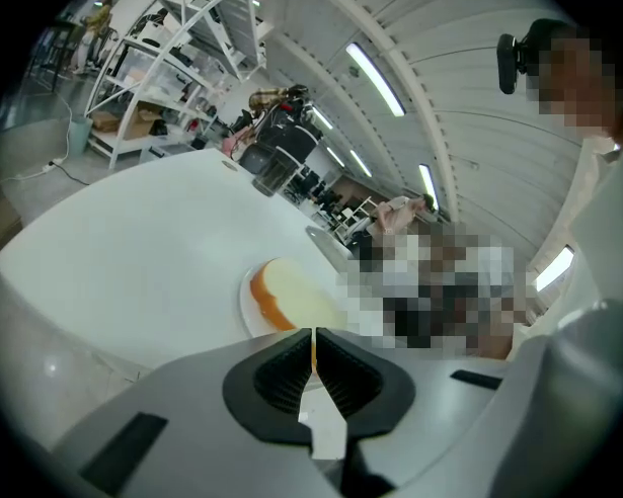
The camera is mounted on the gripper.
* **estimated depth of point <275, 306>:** 145mm
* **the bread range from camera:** 167mm
